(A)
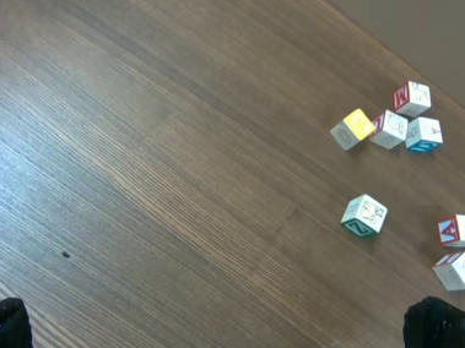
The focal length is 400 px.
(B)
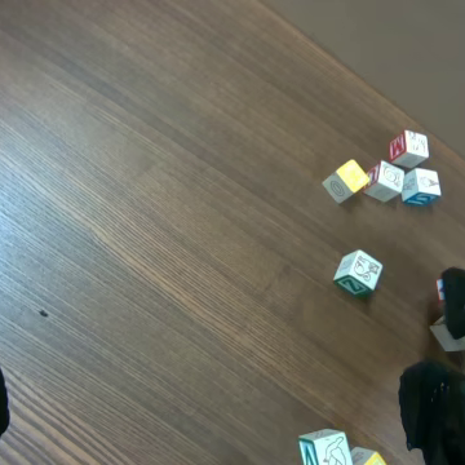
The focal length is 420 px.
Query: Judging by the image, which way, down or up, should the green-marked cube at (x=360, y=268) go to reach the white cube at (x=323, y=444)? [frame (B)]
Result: down
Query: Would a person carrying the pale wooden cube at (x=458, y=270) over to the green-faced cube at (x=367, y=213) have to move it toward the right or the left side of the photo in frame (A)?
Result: left
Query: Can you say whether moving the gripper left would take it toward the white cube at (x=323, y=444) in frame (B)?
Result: no
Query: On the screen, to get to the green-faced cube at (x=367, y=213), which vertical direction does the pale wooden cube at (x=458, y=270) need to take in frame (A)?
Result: up
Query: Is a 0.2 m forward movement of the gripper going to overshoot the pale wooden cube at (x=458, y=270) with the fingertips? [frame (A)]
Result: no
